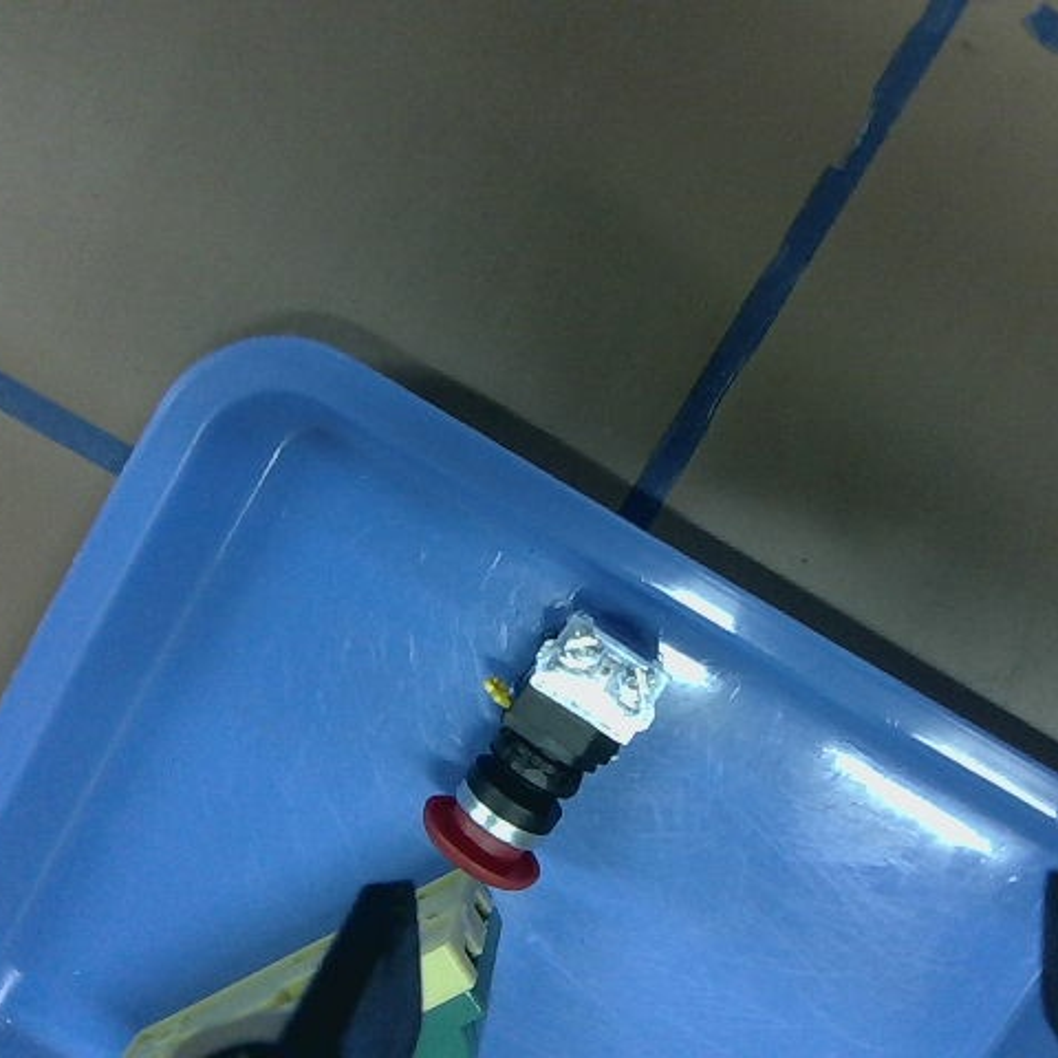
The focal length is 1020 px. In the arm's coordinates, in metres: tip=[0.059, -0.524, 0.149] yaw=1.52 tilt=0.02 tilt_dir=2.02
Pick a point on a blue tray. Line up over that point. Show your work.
Blue tray: at (805, 865)
Where the gripper would land: (678, 675)
Error right in the picture ≈ 0.038 m
Error up in the picture ≈ -0.061 m
Picture right, in the arm's axes = (cos(yaw), sin(yaw)) = (cos(1.52), sin(1.52)) = (0.051, 0.999)
Picture up, in the arm's axes = (-sin(yaw), cos(yaw)) = (-0.999, 0.051)
Move = error right × picture right + error up × picture up = 0.038 × (0.051, 0.999) + (-0.061) × (-0.999, 0.051) = (0.063, 0.035) m
New position = tip + move = (0.059, -0.524) + (0.063, 0.035) = (0.122, -0.489) m
Length of the move = √(0.063² + 0.035²) = 0.072 m
Lined up before the move (within 0.02 m)? 0.072 ≥ 0.02, so no
